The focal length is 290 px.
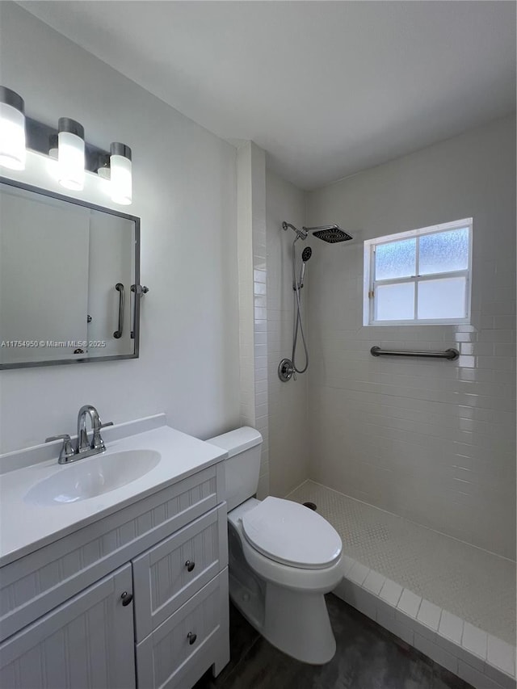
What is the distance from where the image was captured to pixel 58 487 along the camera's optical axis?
1.00 meters

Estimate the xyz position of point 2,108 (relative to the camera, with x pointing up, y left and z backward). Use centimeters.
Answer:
(75, 82, -91)

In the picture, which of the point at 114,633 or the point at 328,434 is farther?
the point at 328,434

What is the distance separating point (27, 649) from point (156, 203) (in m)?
1.59

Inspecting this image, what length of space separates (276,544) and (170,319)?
1143 mm

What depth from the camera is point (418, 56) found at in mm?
1206

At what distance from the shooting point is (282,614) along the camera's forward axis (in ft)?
4.19

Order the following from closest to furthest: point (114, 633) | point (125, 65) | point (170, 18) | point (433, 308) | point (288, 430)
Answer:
point (114, 633) < point (170, 18) < point (125, 65) < point (433, 308) < point (288, 430)

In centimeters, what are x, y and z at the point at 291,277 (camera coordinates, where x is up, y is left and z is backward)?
(53, -26, -225)

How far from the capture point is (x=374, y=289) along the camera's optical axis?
216 centimetres

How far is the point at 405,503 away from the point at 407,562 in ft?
1.40

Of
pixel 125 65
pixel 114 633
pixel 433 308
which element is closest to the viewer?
pixel 114 633

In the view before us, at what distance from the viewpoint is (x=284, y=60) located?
123 cm

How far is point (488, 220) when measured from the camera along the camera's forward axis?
5.30 ft

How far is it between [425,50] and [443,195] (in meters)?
0.79

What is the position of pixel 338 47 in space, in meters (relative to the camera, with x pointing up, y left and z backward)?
(1.22, -0.33, -1.17)

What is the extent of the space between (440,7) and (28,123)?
153 cm

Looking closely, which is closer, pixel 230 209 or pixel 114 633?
pixel 114 633

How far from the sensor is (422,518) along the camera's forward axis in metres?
1.92

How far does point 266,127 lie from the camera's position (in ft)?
5.37

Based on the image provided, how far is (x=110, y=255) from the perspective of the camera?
124 cm

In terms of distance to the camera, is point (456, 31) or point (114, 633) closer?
point (114, 633)

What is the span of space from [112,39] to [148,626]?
6.97 feet
